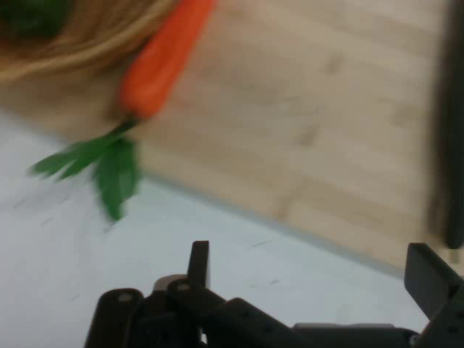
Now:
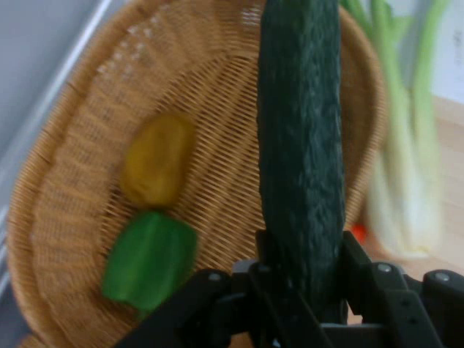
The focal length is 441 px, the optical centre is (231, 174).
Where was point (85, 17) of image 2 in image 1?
out of view
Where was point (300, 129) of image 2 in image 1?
out of view
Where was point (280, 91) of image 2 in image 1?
out of view
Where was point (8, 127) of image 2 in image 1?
out of view
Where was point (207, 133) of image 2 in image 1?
out of view
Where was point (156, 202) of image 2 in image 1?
out of view
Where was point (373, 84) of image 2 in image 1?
out of view
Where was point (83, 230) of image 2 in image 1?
out of view
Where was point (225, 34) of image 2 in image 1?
out of view
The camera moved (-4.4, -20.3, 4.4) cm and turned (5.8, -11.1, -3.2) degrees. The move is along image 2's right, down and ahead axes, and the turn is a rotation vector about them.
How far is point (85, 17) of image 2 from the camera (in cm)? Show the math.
Same point in image 1: out of view, so can't triangulate
Depth ~ 47.9 cm
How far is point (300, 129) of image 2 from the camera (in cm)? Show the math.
Same point in image 1: out of view, so can't triangulate
Depth ~ 14.0 cm
